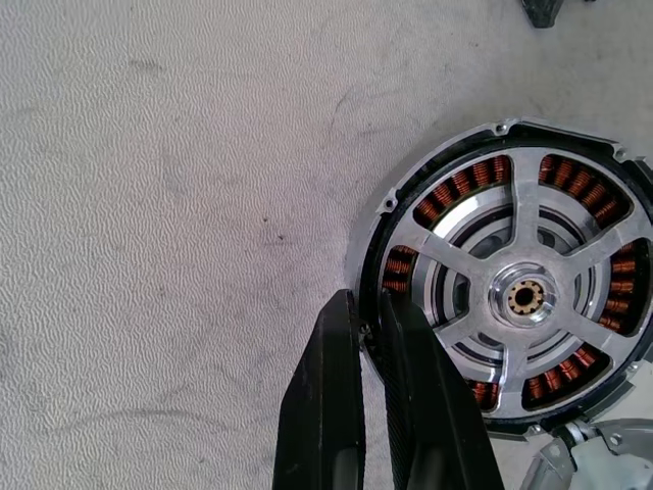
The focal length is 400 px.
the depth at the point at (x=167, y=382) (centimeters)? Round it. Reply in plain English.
The camera is 12 centimetres from the point at (x=167, y=382).
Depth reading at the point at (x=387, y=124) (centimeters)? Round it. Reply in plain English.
Its depth is about 14 centimetres.
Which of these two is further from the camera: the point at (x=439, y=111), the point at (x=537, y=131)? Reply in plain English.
I'd go with the point at (x=439, y=111).
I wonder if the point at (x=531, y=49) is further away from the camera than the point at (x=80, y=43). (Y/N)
Y
